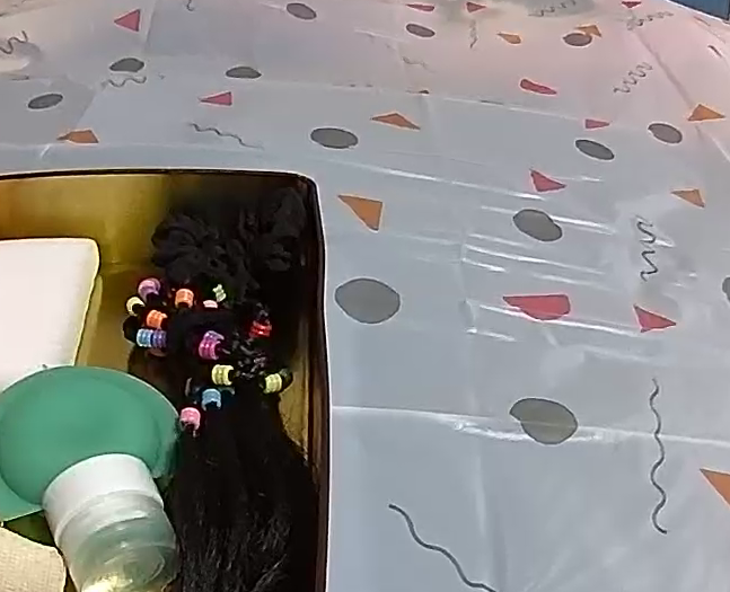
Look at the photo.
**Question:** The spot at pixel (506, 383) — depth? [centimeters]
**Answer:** 30.1 cm.

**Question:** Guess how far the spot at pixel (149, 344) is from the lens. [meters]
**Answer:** 0.260 m.

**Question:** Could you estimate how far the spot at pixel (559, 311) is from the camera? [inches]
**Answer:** 13.7 in.

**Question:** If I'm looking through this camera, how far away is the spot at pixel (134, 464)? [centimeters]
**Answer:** 19.8 cm.

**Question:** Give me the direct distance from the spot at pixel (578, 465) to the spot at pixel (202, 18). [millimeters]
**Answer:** 532 mm.

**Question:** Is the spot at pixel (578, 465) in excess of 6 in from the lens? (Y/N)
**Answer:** Y.

